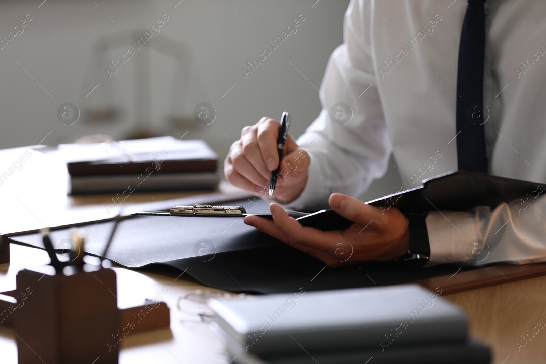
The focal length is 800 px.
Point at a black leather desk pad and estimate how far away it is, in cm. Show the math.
Pixel: (230, 255)
Edge pixels: (11, 239), (469, 268)
Apparent size = sqrt((469 - 11)^2 + (268 - 239)^2) = 459 px
True size ≈ 49.6 cm
Depth = focal length * true size / apparent size = 800 * 49.6 / 459 = 86.4 cm
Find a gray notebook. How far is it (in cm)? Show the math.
Pixel: (337, 321)
Edge pixels: (217, 323), (465, 316)
Apparent size = sqrt((465 - 217)^2 + (323 - 316)^2) = 248 px
True size ≈ 17.1 cm
Depth = focal length * true size / apparent size = 800 * 17.1 / 248 = 55.2 cm
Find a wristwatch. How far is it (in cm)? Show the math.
Pixel: (417, 242)
Edge pixels: (416, 267), (417, 214)
Apparent size = sqrt((417 - 416)^2 + (267 - 214)^2) = 53 px
True size ≈ 5.8 cm
Depth = focal length * true size / apparent size = 800 * 5.8 / 53 = 87.5 cm
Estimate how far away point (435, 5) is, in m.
1.085
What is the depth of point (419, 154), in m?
1.157
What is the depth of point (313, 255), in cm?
85.8
